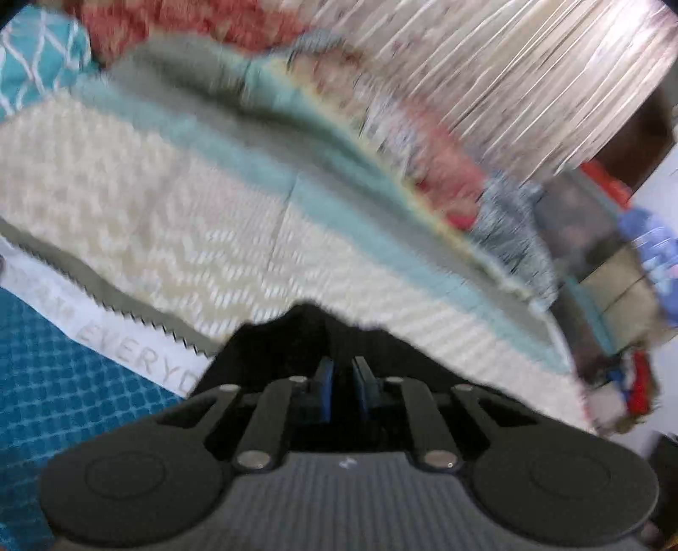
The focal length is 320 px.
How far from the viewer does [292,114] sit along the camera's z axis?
0.537 metres

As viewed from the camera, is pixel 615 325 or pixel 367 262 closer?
pixel 367 262

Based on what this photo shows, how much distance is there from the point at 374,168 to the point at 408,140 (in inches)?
5.26

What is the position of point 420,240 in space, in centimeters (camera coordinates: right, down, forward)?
(15.1, -10.6, 63.3)

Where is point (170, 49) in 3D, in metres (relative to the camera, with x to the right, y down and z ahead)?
(-0.344, -0.472, 0.404)

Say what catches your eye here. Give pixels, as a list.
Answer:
- black pants (305, 326)

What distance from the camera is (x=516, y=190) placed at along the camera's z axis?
39.83 inches

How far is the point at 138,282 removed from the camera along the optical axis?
0.215 m

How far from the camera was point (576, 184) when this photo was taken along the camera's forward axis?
117.3cm

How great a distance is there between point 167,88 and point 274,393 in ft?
2.023

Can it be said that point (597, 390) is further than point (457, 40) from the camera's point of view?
No

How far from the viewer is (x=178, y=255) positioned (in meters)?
0.255

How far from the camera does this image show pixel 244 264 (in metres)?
0.302

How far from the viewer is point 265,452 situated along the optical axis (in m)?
0.061

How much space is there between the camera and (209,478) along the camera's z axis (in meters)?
0.050

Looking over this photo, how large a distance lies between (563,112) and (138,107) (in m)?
1.684

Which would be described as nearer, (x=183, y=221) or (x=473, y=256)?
(x=183, y=221)

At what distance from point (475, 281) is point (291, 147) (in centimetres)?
48.9
